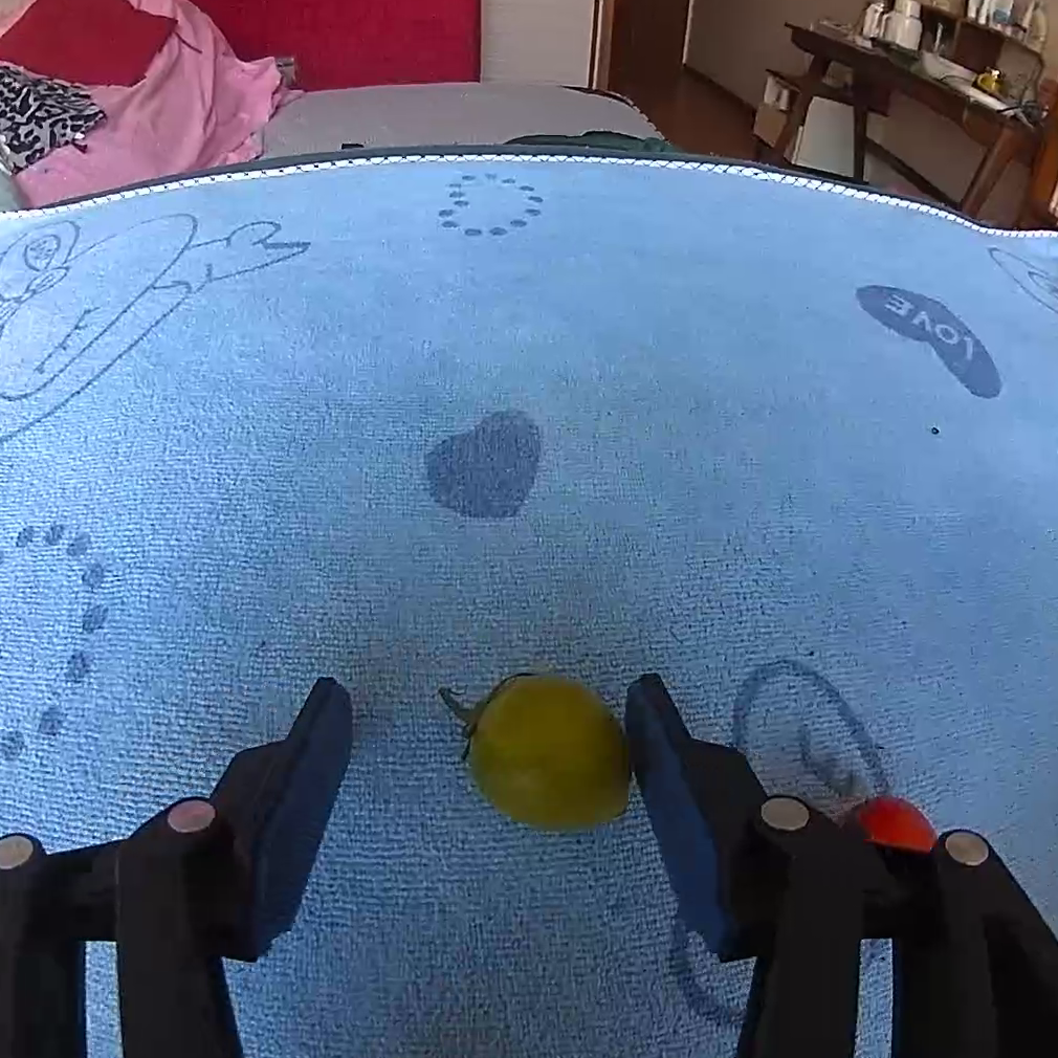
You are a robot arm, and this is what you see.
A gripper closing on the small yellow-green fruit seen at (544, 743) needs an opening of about 3 cm.
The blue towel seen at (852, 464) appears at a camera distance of 18 cm.
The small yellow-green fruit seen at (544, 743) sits 11 cm from the camera.
